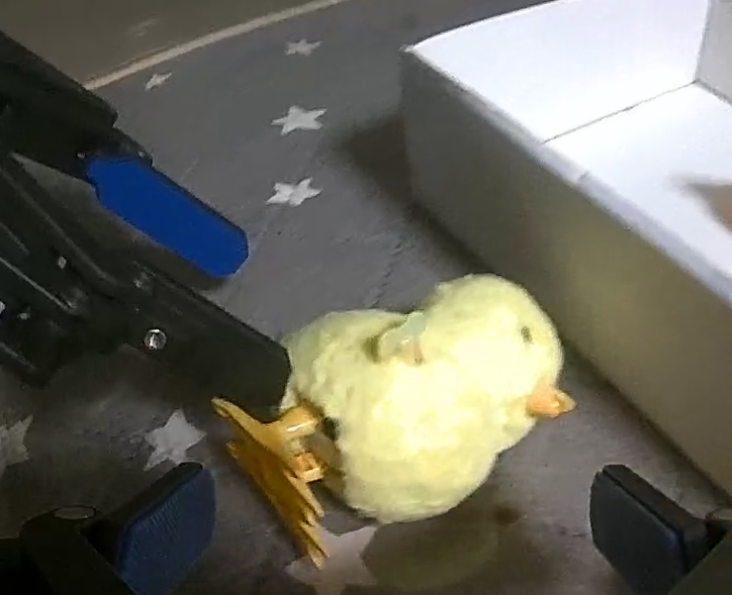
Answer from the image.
Comparing point <414, 346> with point <647, 83>, the object at greater depth is point <647, 83>.
Seen from the camera, of the chick at <431, 395> and point <385, 263> the further one is point <385, 263>.
Between point <453, 118> and the chick at <431, 395>, the distance is 4.3 inches.
Point <385, 263> lies at a distance from point <141, 190> of about 3.7 inches.
Point <453, 118> sits 9.1 inches from the camera.
Relative to point <698, 302>, point <141, 190> is further back by 2.0 inches.
Looking through the camera, point <192, 319> is about 6.1 inches away.
The 3D distance between point <192, 319> and point <414, 346> comes to 1.9 inches.
